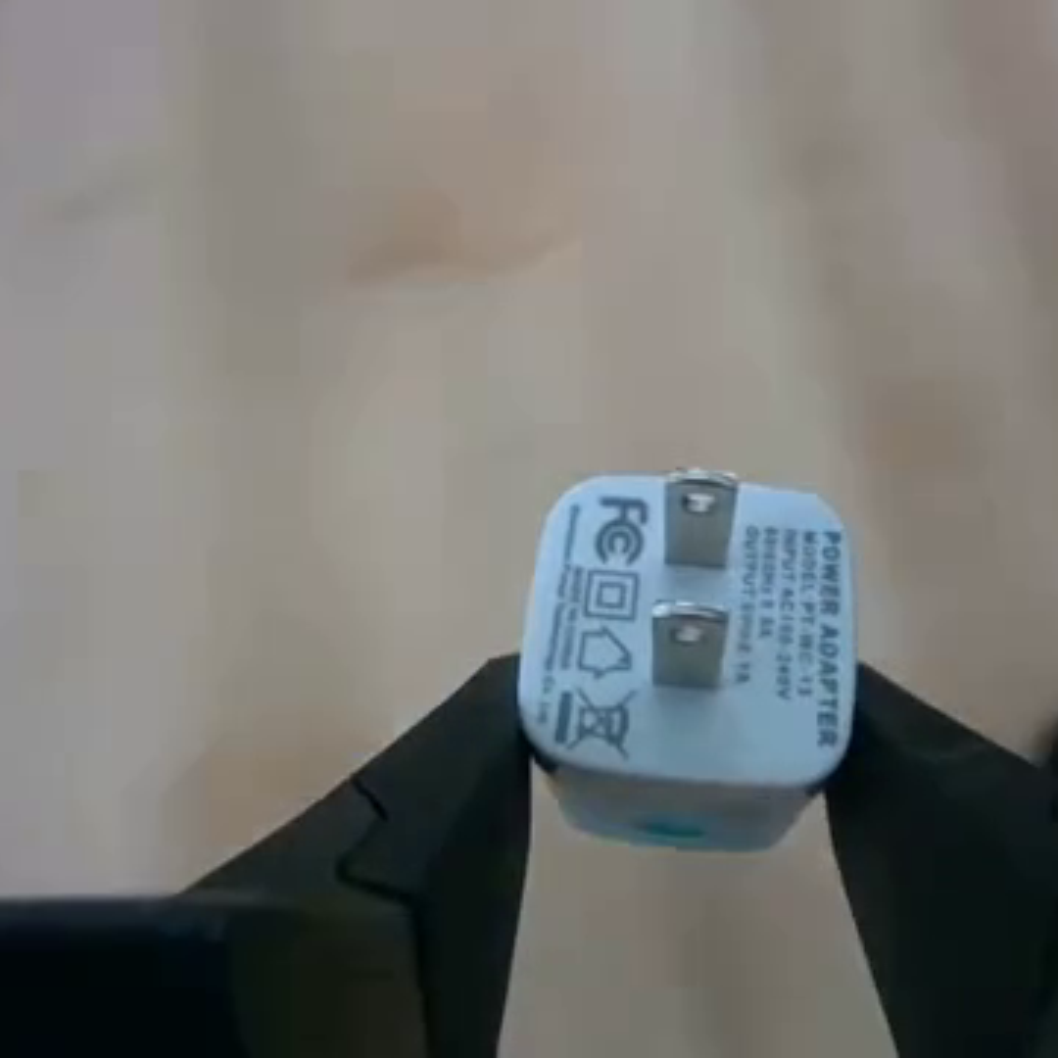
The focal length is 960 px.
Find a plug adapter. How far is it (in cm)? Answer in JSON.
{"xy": [692, 659], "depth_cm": 8.4}
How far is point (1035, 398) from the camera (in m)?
0.190
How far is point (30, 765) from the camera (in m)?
0.169
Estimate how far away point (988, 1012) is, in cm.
6.8
